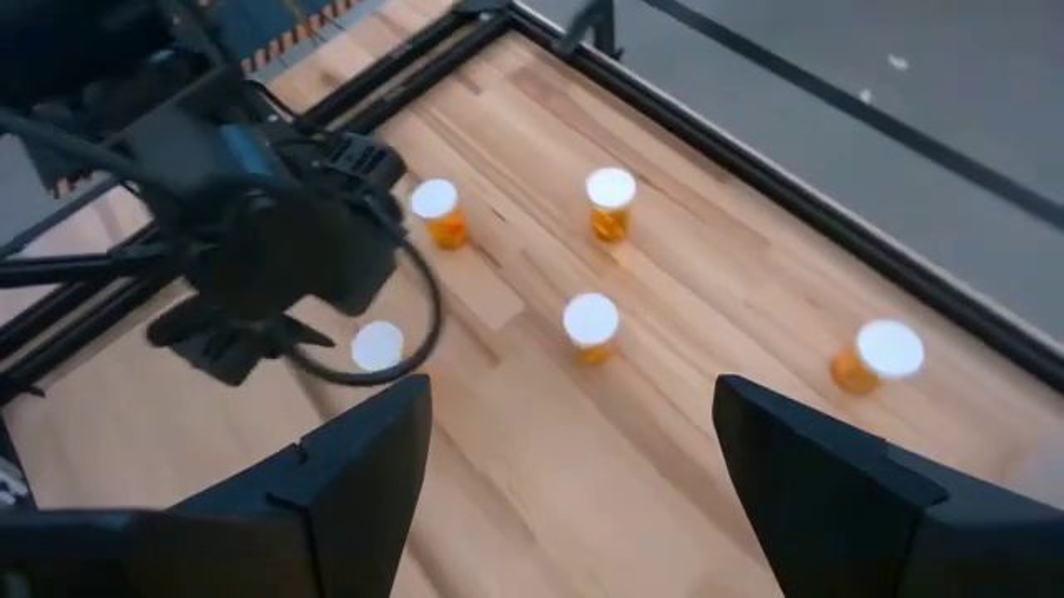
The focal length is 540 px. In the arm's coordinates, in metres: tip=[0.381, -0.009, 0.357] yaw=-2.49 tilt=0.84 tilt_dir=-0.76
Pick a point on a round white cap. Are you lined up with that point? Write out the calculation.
Round white cap: at (610, 181)
Where the gripper would land, going straight down: (621, 527)
Gap right in the picture ≈ 0.014 m, ignoring height (the point only appears left of the landing spot because of the viewpoint)
Gap up in the picture ≈ 0.290 m
Picture right, in the arm's axes = (cos(yaw), sin(yaw)) = (cos(-2.49), sin(-2.49)) = (-0.795, -0.606)
Picture up, in the arm's axes = (-sin(yaw), cos(yaw)) = (0.606, -0.795)
Move = gap right * picture right + gap up * picture up = 0.014 * (-0.795, -0.606) + 0.290 * (0.606, -0.795) = (0.165, -0.239) m
Target = tip + move = (0.381, -0.009) + (0.165, -0.239) = (0.546, -0.248) m
Distance to move = sqrt(0.165^2 + (-0.239)^2) = 0.290 m
Lined up (within 0.02 m)? 0.290 >= 0.02, so no
